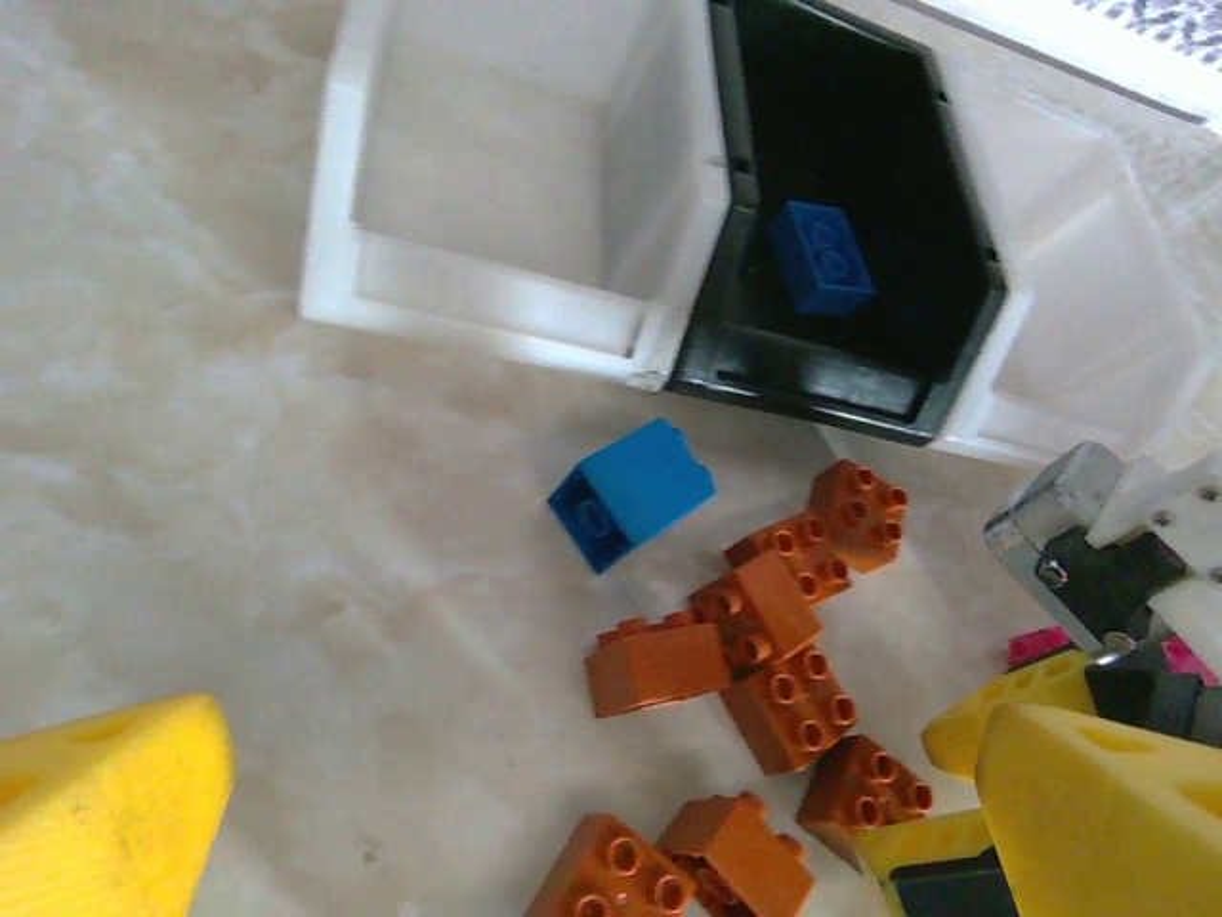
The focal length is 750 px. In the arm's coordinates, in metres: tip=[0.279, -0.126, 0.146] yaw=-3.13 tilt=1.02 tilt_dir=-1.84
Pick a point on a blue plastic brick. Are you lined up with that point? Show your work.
Blue plastic brick: at (629, 493)
Spot straight below the gripper: (400, 808)
Gap right in the image ≈ 0.053 m
Gap up in the image ≈ 0.089 m
Image right, in the arm's axes = (cos(yaw), sin(yaw)) = (cos(-3.13), sin(-3.13)) = (-1.000, -0.012)
Image up, in the arm's axes = (-sin(yaw), cos(yaw)) = (0.012, -1.000)
Move = gap right × image right + gap up × image up = 0.053 × (-1.000, -0.012) + 0.089 × (0.012, -1.000) = (-0.052, -0.090) m
New position = tip + move = (0.279, -0.126) + (-0.052, -0.090) = (0.227, -0.216) m
Distance to move = √((-0.052)² + (-0.090)²) = 0.104 m
Lined up (within 0.02 m)? 0.104 ≥ 0.02, so no
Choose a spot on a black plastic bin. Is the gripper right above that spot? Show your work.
Black plastic bin: at (877, 169)
Spot straight below the gripper: (400, 808)
Gap right in the image ≈ 0.173 m
Gap up in the image ≈ 0.272 m
Image right, in the arm's axes = (cos(yaw), sin(yaw)) = (cos(-3.13), sin(-3.13)) = (-1.000, -0.012)
Image up, in the arm's axes = (-sin(yaw), cos(yaw)) = (0.012, -1.000)
Move = gap right × image right + gap up × image up = 0.173 × (-1.000, -0.012) + 0.272 × (0.012, -1.000) = (-0.170, -0.274) m
New position = tip + move = (0.279, -0.126) + (-0.170, -0.274) = (0.109, -0.400) m
Distance to move = √((-0.170)² + (-0.274)²) = 0.322 m
Lined up (within 0.02 m)? 0.322 ≥ 0.02, so no
